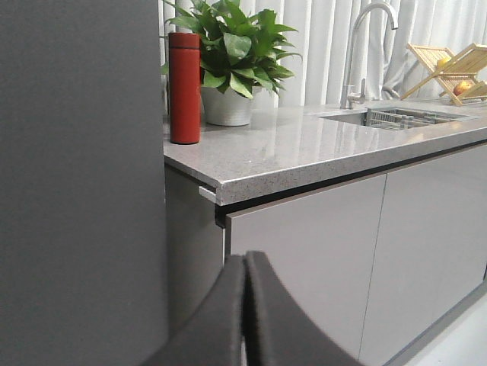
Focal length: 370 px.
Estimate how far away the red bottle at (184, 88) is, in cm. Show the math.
True size ≈ 7.4 cm
Endpoints: (169, 88), (200, 88)
Size in pixels = 200 − 169 = 31 px
Distance = focal length × true size / size in pixels = 370 × 7.4 / 31 = 88.3 cm
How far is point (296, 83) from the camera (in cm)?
172.2
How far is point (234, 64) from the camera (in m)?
1.133
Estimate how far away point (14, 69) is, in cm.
42.9
